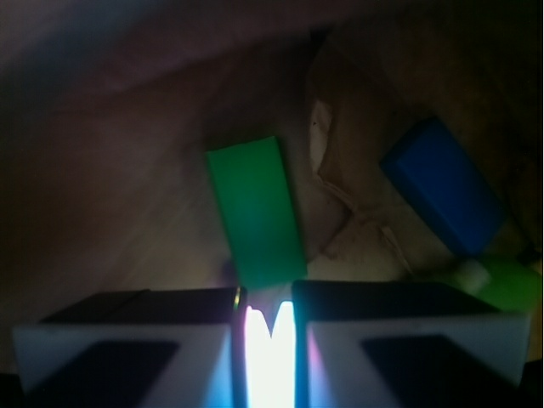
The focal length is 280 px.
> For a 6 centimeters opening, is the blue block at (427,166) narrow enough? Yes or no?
yes
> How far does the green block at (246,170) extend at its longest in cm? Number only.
5.0
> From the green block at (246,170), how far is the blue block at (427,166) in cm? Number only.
6.7
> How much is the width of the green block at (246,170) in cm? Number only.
2.4
